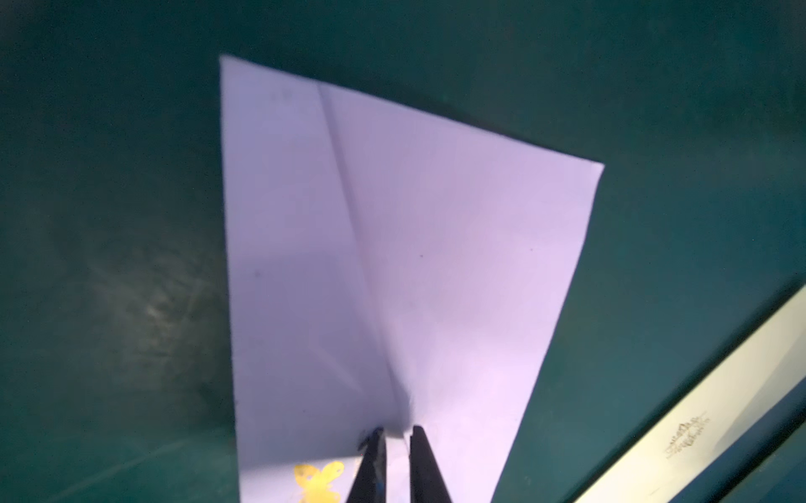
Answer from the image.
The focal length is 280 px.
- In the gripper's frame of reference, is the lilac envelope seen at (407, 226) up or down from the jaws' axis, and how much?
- Move 6.1 centimeters up.
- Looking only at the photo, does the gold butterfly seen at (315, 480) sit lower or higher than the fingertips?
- In the photo, the gold butterfly seen at (315, 480) appears lower than the fingertips.
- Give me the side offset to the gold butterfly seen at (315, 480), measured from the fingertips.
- 3.1 centimeters left, roughly.
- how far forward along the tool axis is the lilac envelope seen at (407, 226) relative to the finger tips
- 1.7 centimeters forward.
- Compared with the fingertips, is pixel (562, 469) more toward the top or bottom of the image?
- Pixel (562, 469) is closer to the bottom edge than the fingertips.
